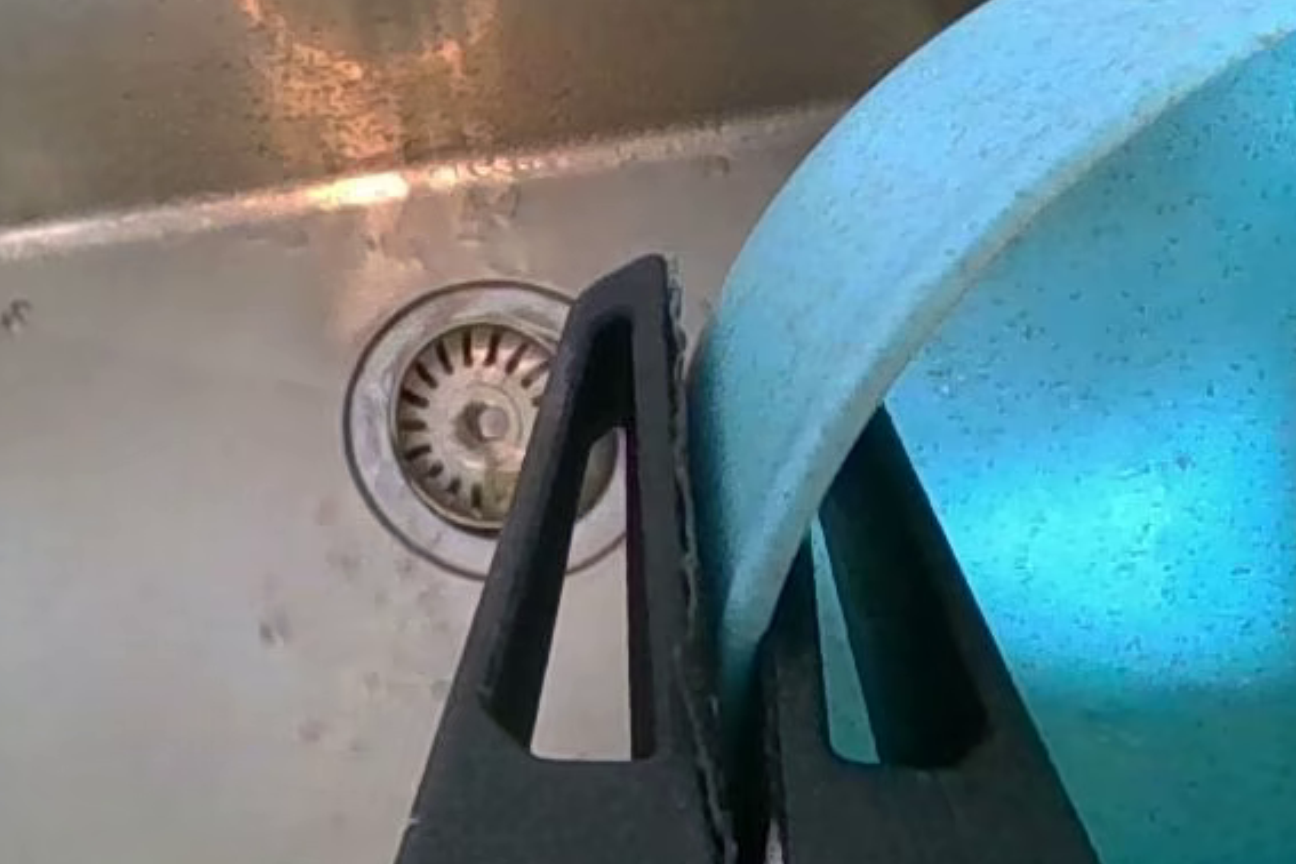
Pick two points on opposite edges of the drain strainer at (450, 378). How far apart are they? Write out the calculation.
Physical size ≈ 9.2 cm
Opposite edges: (401, 538), (480, 285)
Size in the image = √((480 - 401)² + (538 - 285)²) = 265 px
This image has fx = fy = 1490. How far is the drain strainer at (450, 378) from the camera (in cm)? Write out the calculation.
Distance = focal length × physical size / size in the image = 1490 × 9.2 / 265 = 51.7 cm
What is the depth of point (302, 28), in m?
0.434
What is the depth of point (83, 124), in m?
0.448
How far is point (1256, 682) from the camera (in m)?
0.157
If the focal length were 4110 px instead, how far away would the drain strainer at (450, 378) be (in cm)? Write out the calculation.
Distance = focal length × physical size / size in the image = 4110 × 9.2 / 265 = 142.7 cm
